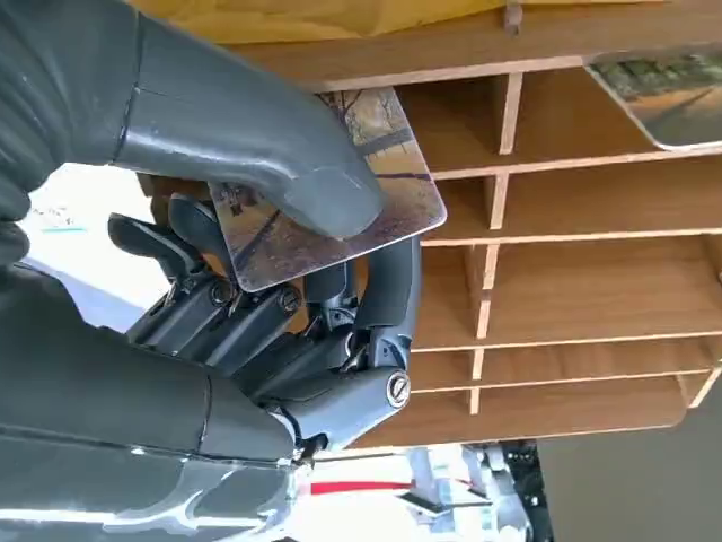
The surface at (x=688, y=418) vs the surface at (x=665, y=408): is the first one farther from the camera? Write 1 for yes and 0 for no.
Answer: 1
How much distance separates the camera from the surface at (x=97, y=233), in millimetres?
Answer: 269 mm
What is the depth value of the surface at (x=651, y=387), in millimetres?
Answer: 249 mm
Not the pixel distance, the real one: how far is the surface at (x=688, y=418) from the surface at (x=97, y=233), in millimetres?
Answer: 406 mm
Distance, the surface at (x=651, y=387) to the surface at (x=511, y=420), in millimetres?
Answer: 74 mm
